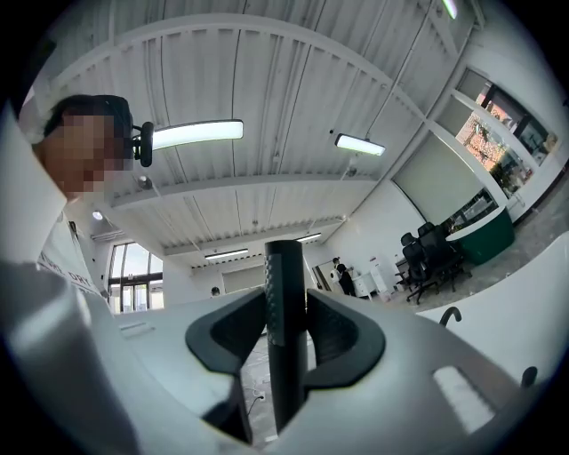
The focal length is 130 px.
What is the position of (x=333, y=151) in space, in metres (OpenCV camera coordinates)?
(0.791, -1.284, 2.115)

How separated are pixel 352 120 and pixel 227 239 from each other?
372.6 centimetres

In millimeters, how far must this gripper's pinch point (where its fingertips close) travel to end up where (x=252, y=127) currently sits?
1845

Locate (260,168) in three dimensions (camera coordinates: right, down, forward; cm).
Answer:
(-44.6, -87.4, 196.4)

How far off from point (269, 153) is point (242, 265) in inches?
161.33

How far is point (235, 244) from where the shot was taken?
3.361 m

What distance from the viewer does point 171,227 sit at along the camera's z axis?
220.9 cm

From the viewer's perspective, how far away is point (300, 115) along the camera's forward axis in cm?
142.9

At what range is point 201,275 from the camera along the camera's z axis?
13.611 ft

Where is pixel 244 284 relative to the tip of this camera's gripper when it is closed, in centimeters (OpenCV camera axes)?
(-155.5, 210.0, 429.4)

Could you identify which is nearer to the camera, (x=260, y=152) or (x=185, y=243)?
(x=260, y=152)

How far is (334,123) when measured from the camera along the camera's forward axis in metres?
1.653

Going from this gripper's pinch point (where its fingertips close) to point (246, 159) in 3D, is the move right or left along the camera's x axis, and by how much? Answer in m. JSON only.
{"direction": "left", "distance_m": 0.593}

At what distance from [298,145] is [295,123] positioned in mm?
352

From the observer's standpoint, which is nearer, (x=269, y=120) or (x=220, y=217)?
(x=269, y=120)

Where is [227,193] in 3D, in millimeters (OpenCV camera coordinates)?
(-1056, -536, 2140)

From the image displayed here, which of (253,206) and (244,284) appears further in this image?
(244,284)

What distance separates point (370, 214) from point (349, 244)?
53.16 inches

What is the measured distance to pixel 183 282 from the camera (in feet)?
12.519

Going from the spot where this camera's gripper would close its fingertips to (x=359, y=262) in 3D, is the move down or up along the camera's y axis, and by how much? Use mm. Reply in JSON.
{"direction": "down", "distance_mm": 1238}

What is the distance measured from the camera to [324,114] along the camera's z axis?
58.57 inches

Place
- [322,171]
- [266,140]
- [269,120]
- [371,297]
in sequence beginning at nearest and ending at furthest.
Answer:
[269,120], [266,140], [322,171], [371,297]

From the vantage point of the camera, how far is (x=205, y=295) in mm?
3891

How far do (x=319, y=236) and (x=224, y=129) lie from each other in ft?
14.795

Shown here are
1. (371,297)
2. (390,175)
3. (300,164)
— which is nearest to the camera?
(300,164)

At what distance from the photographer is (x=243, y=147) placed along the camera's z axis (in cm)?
158.3

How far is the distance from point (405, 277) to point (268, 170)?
317.3 cm
